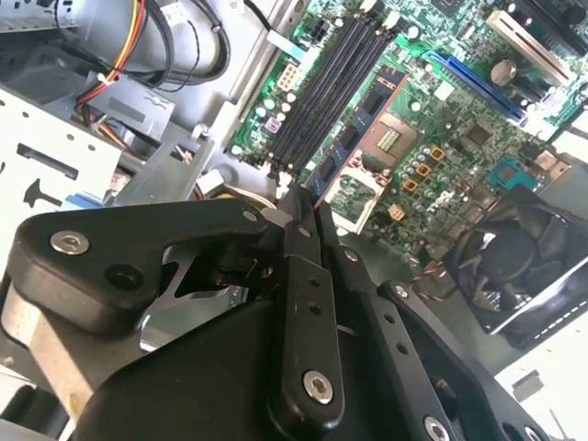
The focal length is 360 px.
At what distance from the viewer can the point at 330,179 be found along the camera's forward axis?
5.76 inches

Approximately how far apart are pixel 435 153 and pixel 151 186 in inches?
9.58

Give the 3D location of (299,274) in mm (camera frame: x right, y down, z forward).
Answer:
(1, 14, 91)

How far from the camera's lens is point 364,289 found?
104 mm

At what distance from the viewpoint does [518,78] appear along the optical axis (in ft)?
0.977

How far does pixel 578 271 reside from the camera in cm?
23.2

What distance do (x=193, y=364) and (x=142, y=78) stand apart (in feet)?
0.919

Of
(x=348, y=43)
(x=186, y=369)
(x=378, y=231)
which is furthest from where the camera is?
(x=378, y=231)

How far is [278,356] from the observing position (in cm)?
6.7

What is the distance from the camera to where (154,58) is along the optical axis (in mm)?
297

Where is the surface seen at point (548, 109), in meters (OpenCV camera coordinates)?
(0.223, -0.097, 0.315)

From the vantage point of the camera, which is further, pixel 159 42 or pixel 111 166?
pixel 159 42

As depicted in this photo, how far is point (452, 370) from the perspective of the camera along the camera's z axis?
91 millimetres

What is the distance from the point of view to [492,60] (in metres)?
0.294

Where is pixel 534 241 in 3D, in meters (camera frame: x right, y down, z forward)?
(0.175, 0.015, 0.261)

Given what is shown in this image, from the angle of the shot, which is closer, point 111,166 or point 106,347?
point 106,347

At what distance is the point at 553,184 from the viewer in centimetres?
30.4

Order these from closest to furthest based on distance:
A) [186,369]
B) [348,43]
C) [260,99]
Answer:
[186,369] < [348,43] < [260,99]

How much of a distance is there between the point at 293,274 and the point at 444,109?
0.282 meters

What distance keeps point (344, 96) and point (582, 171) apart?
0.658ft

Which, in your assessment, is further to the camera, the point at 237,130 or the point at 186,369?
the point at 237,130

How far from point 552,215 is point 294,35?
23.4 cm

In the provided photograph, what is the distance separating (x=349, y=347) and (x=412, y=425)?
0.024m
